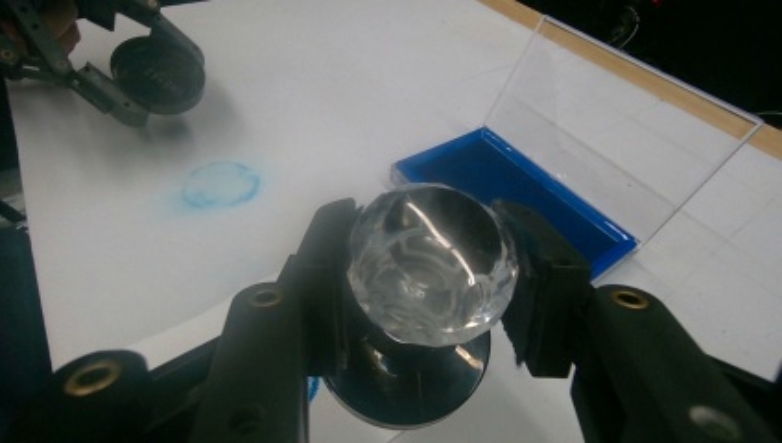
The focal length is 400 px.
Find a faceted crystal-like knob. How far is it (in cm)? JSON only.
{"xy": [432, 272], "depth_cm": 7.9}
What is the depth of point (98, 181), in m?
0.259
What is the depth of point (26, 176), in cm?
25.8
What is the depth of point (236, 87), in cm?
34.3
